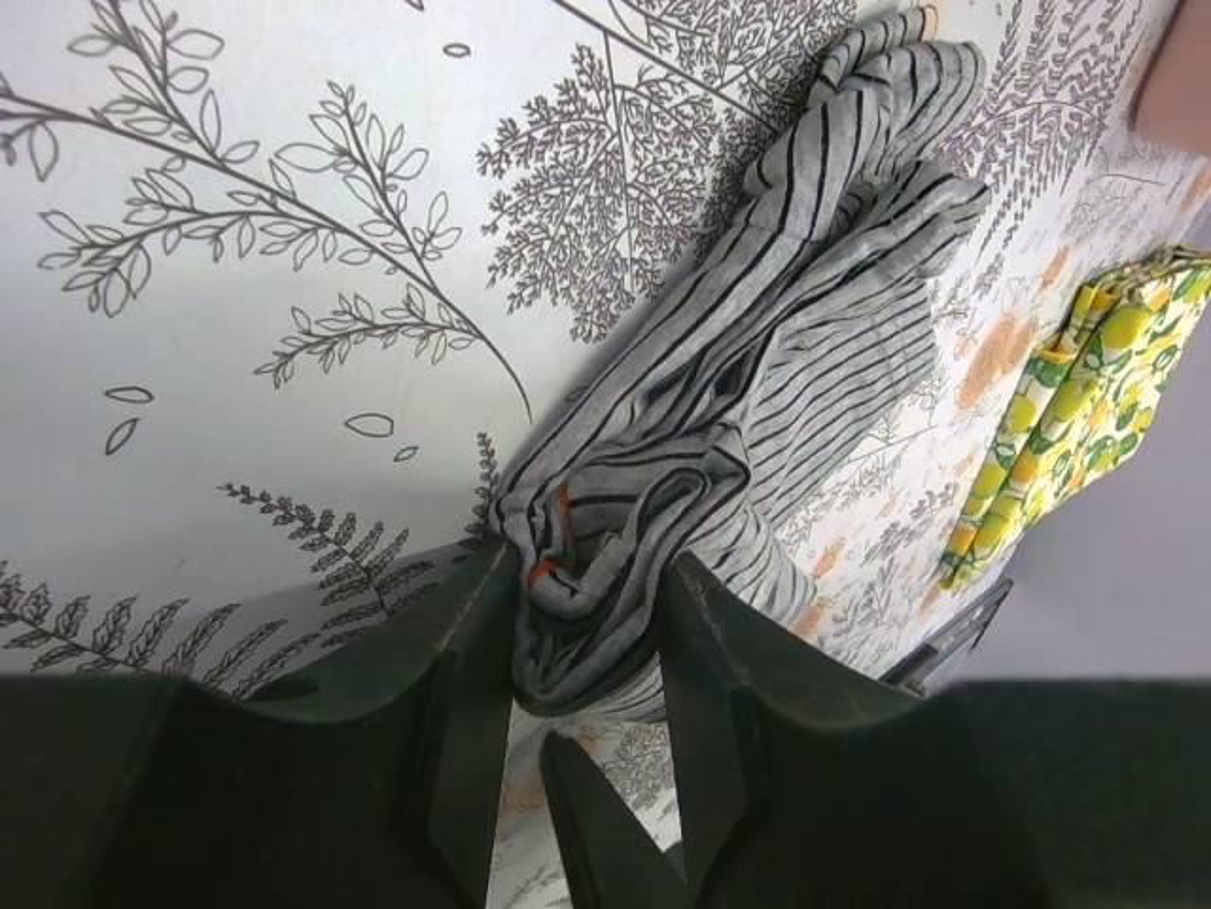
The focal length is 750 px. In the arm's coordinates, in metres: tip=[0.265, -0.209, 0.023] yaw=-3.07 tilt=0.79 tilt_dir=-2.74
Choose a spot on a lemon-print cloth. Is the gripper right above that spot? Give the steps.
Lemon-print cloth: pixel (1090, 387)
Spot straight below the gripper: (583, 551)
Gap right in the picture ~ 0.344 m
Gap up in the picture ~ -0.097 m, ignoring height (the point only appears above the landing spot because of the viewpoint)
Picture right, in the arm's axes = (cos(yaw), sin(yaw)) = (cos(-3.07), sin(-3.07)) = (-0.997, -0.072)
Picture up, in the arm's axes = (-sin(yaw), cos(yaw)) = (0.072, -0.997)
Move = gap right * picture right + gap up * picture up = 0.344 * (-0.997, -0.072) + (-0.097) * (0.072, -0.997) = (-0.350, 0.072) m
Target = tip + move = (0.265, -0.209) + (-0.350, 0.072) = (-0.085, -0.137) m
Distance to move = sqrt((-0.350)**2 + 0.072**2) = 0.357 m
Lined up (within 0.02 m)? 0.357 >= 0.02, so no
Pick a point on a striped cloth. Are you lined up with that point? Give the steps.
Striped cloth: pixel (754, 377)
Spot straight below the gripper: (583, 551)
Gap right in the picture ~ 0.036 m
Gap up in the picture ~ 0.030 m
Picture right, in the arm's axes = (cos(yaw), sin(yaw)) = (cos(-3.07), sin(-3.07)) = (-0.997, -0.072)
Picture up, in the arm's axes = (-sin(yaw), cos(yaw)) = (0.072, -0.997)
Move = gap right * picture right + gap up * picture up = 0.036 * (-0.997, -0.072) + 0.030 * (0.072, -0.997) = (-0.034, -0.033) m
Target = tip + move = (0.265, -0.209) + (-0.034, -0.033) = (0.231, -0.242) m
Distance to move = sqrt((-0.034)**2 + (-0.033)**2) = 0.047 m
Lined up (within 0.02 m)? 0.047 >= 0.02, so no
